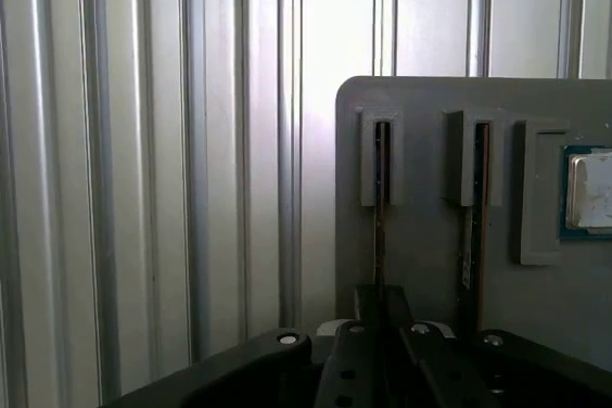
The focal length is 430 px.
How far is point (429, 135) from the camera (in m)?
0.170
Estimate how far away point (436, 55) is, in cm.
17.7
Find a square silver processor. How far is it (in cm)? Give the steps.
Position in the image: (606, 186)
Edge pixels: (604, 231), (609, 150)
Apparent size = sqrt((609 - 604)^2 + (231 - 150)^2) = 81 px
Real size ≈ 3.2 cm
Distance from the camera = focal length * real size / apparent size = 430 * 3.2 / 81 = 17.0 cm
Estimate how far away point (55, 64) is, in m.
0.173
